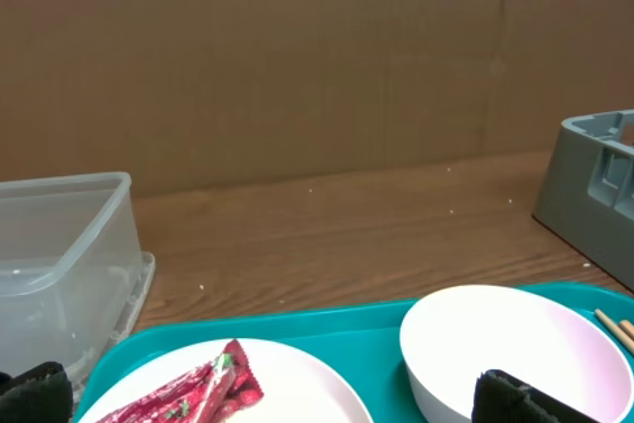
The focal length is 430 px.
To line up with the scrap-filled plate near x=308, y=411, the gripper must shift right.
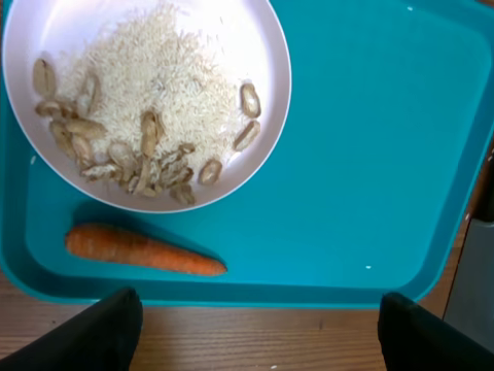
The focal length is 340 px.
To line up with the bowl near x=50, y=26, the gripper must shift left.
